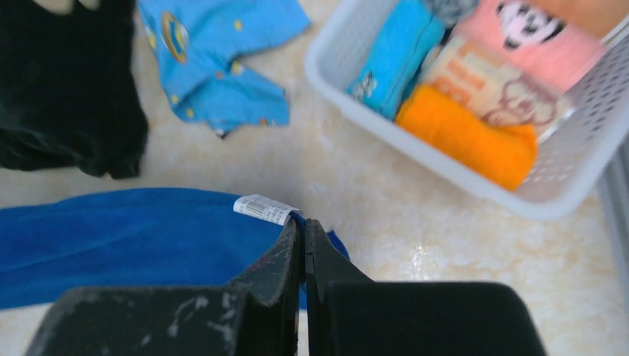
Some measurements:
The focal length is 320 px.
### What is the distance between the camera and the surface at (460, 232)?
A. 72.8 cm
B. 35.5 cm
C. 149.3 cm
B. 35.5 cm

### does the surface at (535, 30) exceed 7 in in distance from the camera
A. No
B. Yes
B. Yes

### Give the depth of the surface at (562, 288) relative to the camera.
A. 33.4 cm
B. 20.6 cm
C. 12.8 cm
A. 33.4 cm

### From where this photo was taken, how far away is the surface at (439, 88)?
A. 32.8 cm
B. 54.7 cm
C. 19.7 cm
A. 32.8 cm

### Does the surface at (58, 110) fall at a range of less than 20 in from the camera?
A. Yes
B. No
A. Yes

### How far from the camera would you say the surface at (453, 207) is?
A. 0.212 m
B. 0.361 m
B. 0.361 m

